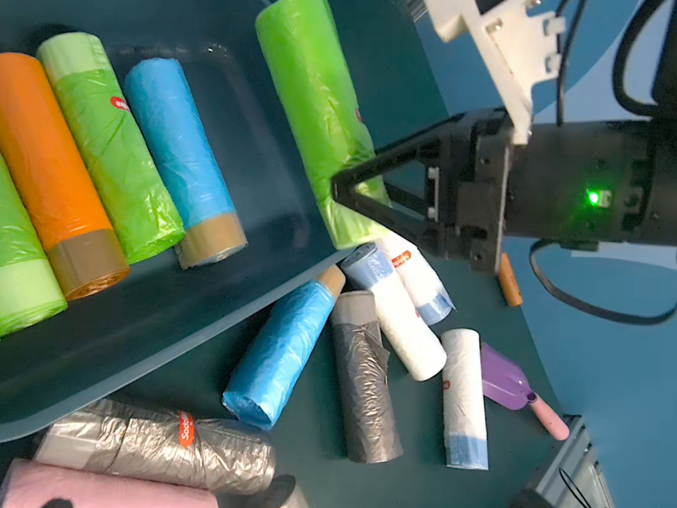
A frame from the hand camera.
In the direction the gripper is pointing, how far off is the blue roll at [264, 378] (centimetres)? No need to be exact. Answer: 19 cm
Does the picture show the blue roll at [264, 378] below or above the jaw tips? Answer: above
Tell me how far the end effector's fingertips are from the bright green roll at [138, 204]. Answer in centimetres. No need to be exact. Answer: 22 cm
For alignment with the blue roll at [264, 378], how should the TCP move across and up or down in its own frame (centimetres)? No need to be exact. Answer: 2 cm to the left, then 13 cm down
